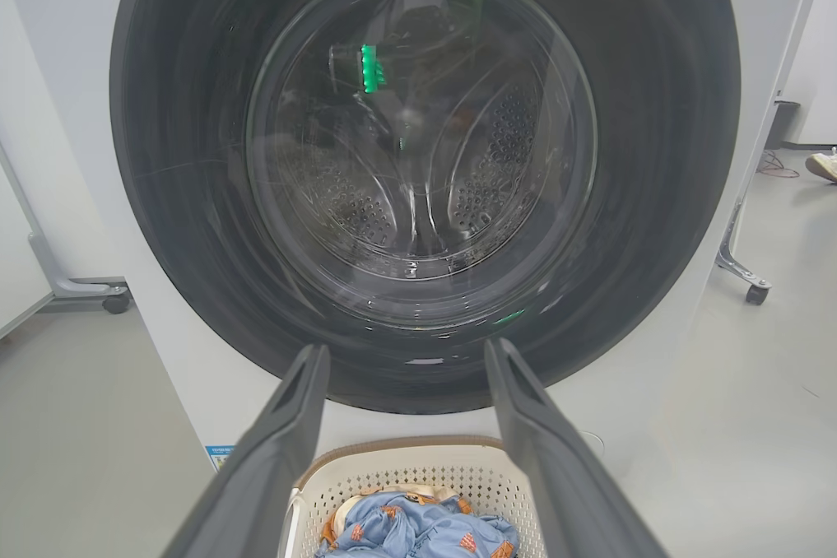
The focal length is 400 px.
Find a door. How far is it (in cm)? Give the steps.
Pixel: (653, 197)
Opposite edges: (130, 202), (718, 202)
Apparent size = 718 − 130 = 588 px
Real size ≈ 48.5 cm
Distance from the camera = focal length × real size ÷ apparent size = 400 × 48.5 ÷ 588 = 33.0 cm
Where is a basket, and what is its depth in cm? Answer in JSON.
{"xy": [406, 468], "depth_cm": 53.2}
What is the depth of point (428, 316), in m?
0.439
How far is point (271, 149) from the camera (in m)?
0.365
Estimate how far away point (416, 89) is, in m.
0.354
